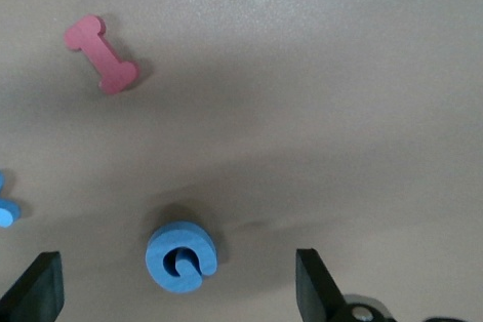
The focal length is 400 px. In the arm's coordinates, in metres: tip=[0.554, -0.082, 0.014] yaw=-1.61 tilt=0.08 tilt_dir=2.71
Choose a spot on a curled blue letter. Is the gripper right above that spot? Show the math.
Curled blue letter: pixel (178, 256)
Spot straight below the gripper: (181, 250)
Error right in the picture ≈ -0.002 m
Error up in the picture ≈ -0.005 m
Picture right, in the arm's axes = (cos(yaw), sin(yaw)) = (cos(-1.61), sin(-1.61)) = (-0.039, -0.999)
Picture up, in the arm's axes = (-sin(yaw), cos(yaw)) = (0.999, -0.039)
Move = error right · picture right + error up · picture up = -0.002 · (-0.039, -0.999) + (-0.005) · (0.999, -0.039) = (-0.005, 0.002) m
Goal = tip + move = (0.554, -0.082) + (-0.005, 0.002) = (0.549, -0.080) m
Length of the move = √((-0.005)² + 0.002²) = 0.005 m
Lined up (within 0.02 m)? 0.005 < 0.02, so yes
